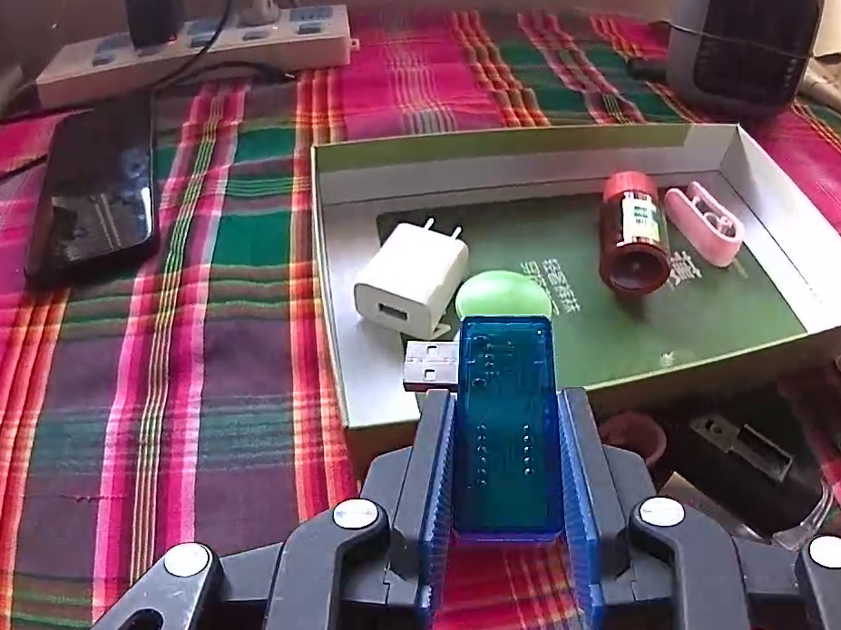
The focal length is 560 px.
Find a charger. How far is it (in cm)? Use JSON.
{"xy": [407, 282], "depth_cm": 20.6}
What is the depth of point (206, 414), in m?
0.178
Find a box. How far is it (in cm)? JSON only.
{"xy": [796, 298], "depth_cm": 26.0}
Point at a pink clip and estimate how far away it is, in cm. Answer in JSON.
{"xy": [699, 217], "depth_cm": 26.7}
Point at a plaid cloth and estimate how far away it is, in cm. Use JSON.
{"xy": [206, 348], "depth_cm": 19.7}
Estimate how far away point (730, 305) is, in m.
0.250
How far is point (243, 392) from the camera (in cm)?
18.8
